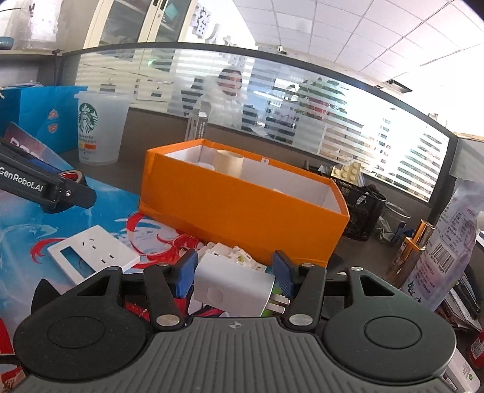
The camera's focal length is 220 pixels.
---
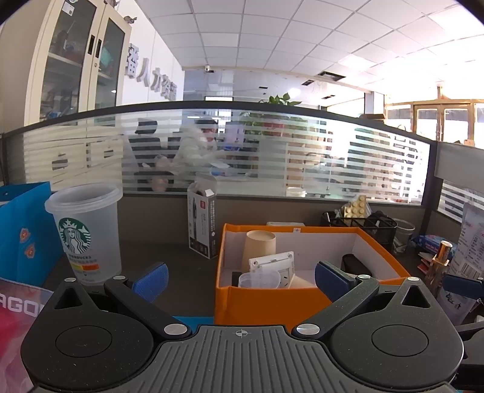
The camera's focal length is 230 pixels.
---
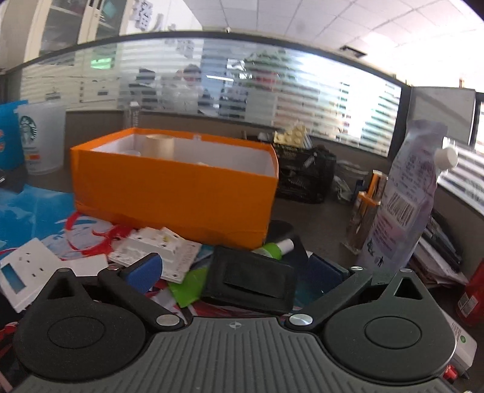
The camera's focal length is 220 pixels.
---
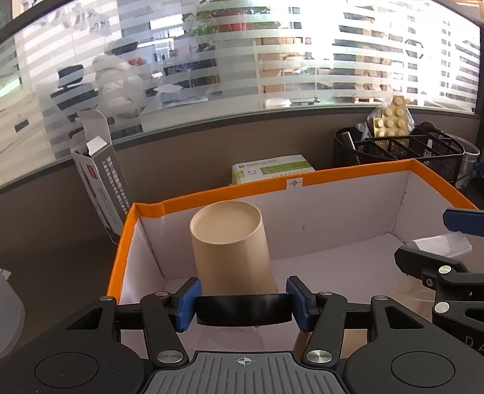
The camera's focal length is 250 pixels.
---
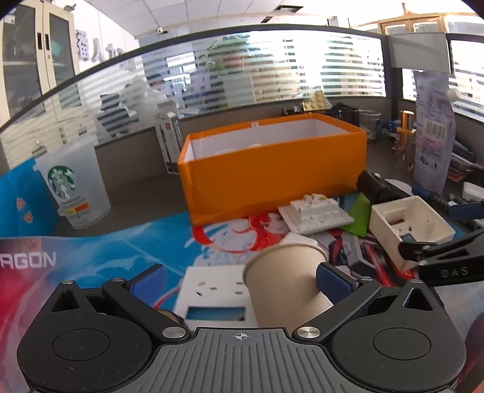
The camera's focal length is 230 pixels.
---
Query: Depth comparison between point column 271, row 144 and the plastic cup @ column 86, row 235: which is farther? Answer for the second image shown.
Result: point column 271, row 144
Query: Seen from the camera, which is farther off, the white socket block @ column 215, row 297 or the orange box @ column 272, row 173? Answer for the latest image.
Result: the orange box
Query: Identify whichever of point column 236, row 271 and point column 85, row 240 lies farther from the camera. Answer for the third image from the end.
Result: point column 85, row 240
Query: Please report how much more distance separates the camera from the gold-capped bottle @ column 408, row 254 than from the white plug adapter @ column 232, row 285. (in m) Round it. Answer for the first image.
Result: approximately 0.15m
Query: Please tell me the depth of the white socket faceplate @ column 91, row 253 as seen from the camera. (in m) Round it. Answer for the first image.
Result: approximately 0.21m
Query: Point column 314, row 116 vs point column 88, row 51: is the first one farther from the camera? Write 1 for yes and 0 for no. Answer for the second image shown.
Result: 0
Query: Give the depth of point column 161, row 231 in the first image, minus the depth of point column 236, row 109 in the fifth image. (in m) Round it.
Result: -0.24m
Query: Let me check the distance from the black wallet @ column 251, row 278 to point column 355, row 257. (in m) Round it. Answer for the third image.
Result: approximately 0.20m
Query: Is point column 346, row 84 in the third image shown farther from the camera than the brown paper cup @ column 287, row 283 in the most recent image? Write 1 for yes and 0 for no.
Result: 1
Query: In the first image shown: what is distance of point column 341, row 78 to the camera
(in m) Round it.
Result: approximately 0.44m
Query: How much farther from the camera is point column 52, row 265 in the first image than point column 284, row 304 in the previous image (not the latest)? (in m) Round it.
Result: 0.07m
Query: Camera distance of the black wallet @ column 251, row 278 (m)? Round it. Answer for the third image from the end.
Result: approximately 0.19m
